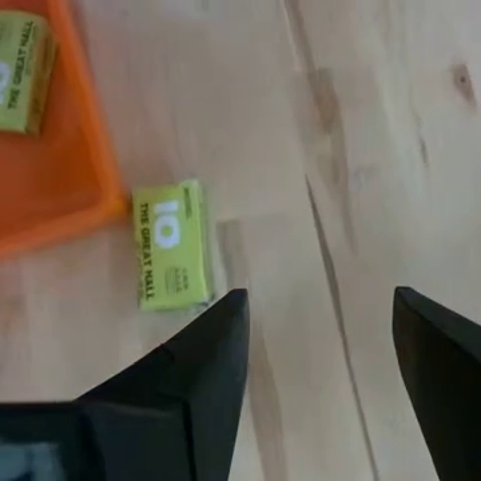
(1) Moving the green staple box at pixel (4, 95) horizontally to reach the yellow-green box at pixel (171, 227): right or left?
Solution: Right.
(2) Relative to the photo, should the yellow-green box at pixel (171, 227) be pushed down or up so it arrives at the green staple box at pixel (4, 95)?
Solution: Up.
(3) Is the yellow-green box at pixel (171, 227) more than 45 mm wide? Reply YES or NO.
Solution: NO.
